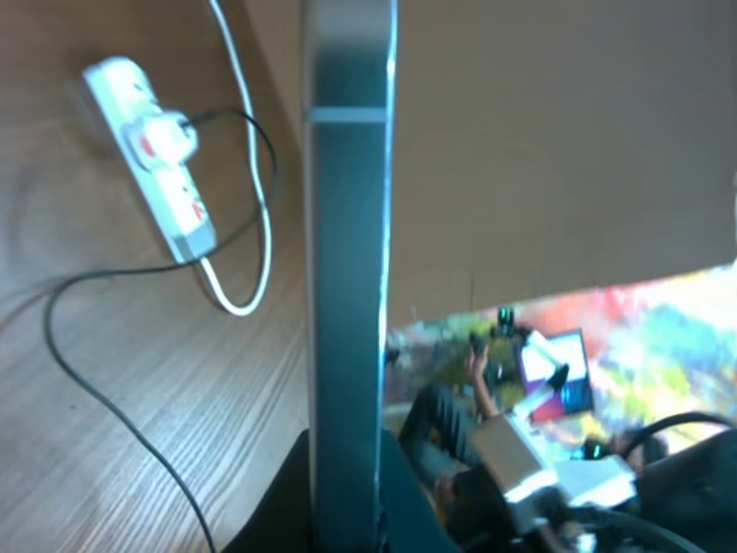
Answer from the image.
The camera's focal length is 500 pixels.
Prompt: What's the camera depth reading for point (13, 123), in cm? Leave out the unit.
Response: 37.3

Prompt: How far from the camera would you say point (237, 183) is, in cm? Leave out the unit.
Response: 66.4

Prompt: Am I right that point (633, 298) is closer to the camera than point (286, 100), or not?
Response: No

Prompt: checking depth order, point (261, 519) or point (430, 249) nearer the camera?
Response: point (261, 519)

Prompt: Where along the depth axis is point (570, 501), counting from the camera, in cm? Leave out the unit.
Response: 22.4

